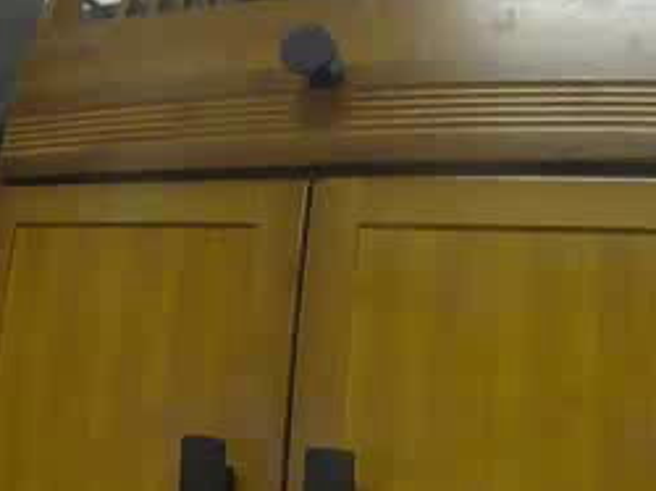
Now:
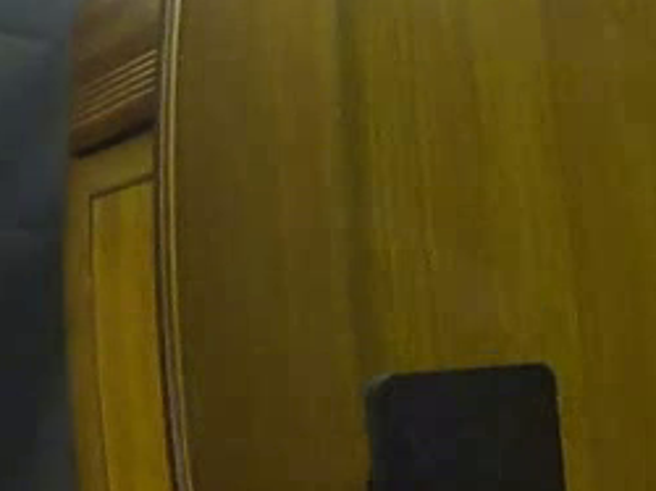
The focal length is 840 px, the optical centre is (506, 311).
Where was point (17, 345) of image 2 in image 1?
out of view
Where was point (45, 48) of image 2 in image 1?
out of view
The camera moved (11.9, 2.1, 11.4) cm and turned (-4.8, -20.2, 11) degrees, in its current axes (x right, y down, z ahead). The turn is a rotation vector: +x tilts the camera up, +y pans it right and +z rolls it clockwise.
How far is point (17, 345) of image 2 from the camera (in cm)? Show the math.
Same point in image 1: out of view, so can't triangulate
Depth ≈ 113.6 cm
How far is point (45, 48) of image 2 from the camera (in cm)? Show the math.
Same point in image 1: out of view, so can't triangulate
Depth ≈ 124.8 cm
